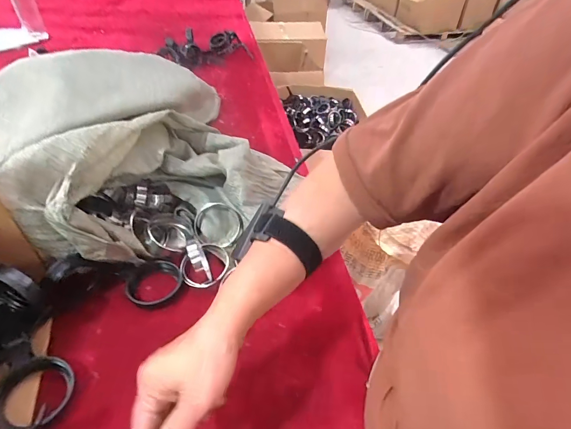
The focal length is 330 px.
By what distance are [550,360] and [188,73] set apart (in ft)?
2.870

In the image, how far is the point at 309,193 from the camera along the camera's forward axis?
0.304 metres

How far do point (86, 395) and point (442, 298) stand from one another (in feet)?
1.267

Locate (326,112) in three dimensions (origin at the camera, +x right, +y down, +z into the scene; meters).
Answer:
(0.215, -0.527, 1.721)

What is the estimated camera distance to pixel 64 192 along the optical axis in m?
0.392

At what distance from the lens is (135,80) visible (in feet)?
2.293

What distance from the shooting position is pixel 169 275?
1.653 ft

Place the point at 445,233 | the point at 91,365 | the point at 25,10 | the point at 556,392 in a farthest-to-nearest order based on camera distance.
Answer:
the point at 25,10 → the point at 91,365 → the point at 445,233 → the point at 556,392

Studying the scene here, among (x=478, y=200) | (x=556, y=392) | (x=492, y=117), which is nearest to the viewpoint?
(x=556, y=392)

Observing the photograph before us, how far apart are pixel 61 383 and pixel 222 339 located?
23.9 centimetres

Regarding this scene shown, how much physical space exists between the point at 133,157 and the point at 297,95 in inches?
66.33

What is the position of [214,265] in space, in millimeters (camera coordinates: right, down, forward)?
(-105, 76, 507)

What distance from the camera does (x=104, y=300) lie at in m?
0.455

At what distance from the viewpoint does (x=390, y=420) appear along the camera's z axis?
27.1 cm

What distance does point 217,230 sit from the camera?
1.789 feet

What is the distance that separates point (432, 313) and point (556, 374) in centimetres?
7.2

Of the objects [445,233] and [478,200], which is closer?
[478,200]

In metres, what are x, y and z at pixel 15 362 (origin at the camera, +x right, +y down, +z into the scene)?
(-0.292, 0.160, 0.375)

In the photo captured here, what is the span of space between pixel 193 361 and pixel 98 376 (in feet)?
0.695

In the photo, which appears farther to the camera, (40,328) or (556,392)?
(40,328)

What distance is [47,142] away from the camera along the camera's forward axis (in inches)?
18.34

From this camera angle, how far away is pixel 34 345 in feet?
1.292

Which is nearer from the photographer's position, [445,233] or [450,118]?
[450,118]
